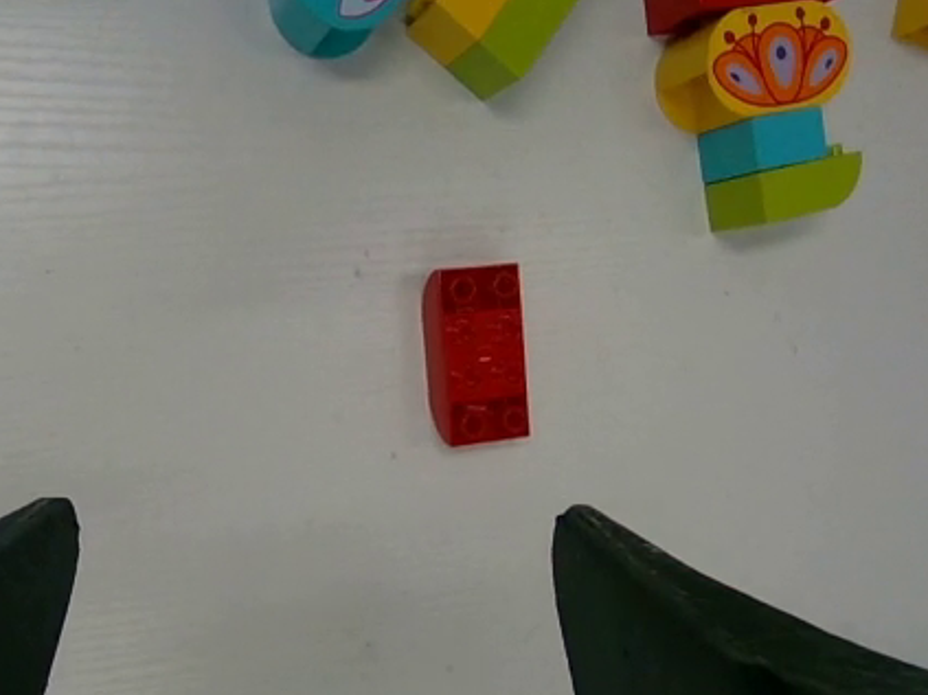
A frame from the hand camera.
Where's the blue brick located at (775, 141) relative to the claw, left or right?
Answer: That's right.
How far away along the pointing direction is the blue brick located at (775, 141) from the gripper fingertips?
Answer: Approx. 19.5 cm.
